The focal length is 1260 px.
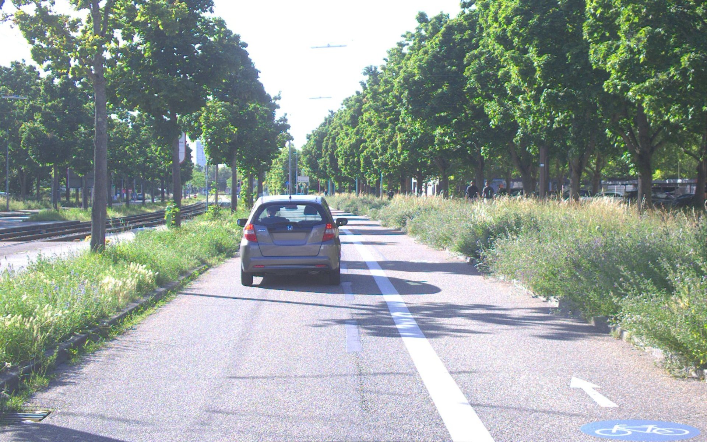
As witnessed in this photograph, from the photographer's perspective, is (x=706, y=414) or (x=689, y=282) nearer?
(x=706, y=414)

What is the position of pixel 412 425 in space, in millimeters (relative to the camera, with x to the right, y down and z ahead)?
(411, 1395, 8494)

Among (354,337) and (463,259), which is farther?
(463,259)

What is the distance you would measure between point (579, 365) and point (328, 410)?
3049 mm

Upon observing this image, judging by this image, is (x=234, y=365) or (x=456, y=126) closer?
(x=234, y=365)

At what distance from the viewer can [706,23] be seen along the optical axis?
32.4m

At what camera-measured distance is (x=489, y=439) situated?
7.95m

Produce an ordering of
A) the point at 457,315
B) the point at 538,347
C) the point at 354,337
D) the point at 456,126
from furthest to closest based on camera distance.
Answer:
1. the point at 456,126
2. the point at 457,315
3. the point at 354,337
4. the point at 538,347

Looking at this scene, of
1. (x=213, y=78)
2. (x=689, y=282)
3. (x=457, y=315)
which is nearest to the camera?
(x=689, y=282)

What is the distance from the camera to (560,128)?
5620 centimetres

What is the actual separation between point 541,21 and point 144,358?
30187 mm

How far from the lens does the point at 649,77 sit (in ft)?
101

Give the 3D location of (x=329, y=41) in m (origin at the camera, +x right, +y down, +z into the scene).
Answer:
(-0.97, -7.57, 54.96)

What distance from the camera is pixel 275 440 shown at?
8.03 meters

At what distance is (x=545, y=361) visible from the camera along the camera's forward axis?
1148 cm

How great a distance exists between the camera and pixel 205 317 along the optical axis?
1580 centimetres

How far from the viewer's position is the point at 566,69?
3969 cm

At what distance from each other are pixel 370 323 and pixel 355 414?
618 cm

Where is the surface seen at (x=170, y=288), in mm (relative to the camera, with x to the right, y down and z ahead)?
(-2748, 1095, 19215)

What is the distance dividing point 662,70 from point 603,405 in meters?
25.5

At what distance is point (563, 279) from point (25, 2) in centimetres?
922

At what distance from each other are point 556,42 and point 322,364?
3384 cm

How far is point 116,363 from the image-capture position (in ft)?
38.5
